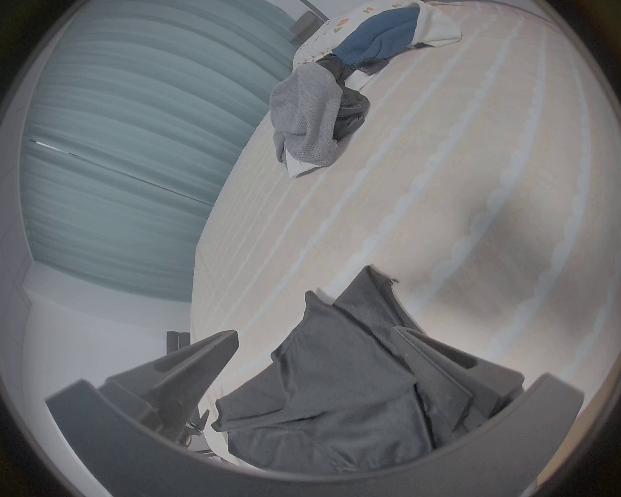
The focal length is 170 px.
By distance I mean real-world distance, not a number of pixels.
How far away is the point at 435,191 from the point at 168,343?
2507mm

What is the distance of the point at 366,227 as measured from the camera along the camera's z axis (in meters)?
0.194

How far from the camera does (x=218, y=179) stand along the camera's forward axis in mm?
1300

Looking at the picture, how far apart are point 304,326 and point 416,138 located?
0.941 feet

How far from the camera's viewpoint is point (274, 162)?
469 mm

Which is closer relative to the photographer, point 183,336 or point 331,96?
point 331,96

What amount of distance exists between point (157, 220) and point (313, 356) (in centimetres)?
188.6

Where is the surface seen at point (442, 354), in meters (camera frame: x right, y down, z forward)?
(0.056, 0.045, 0.052)

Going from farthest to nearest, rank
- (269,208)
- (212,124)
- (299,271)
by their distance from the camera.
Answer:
(212,124) → (269,208) → (299,271)

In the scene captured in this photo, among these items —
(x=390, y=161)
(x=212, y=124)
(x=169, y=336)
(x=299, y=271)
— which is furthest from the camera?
(x=169, y=336)

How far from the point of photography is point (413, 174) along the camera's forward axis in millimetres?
164

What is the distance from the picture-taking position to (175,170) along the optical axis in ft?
3.553

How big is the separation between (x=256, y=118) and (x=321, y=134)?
1.290m

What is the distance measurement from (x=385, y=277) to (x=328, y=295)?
0.077 metres

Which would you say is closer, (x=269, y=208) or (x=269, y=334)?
(x=269, y=334)

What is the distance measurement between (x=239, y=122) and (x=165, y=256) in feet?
5.359

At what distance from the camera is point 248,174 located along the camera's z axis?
2.148ft

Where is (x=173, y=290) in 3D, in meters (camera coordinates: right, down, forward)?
(-1.913, 0.573, 1.892)

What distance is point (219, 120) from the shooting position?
990 millimetres

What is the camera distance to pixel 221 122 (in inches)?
39.47

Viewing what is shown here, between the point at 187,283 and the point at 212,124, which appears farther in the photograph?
the point at 187,283

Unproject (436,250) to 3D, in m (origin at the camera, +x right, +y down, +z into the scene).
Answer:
(0.118, 0.002, 0.134)

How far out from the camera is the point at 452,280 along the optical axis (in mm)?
117
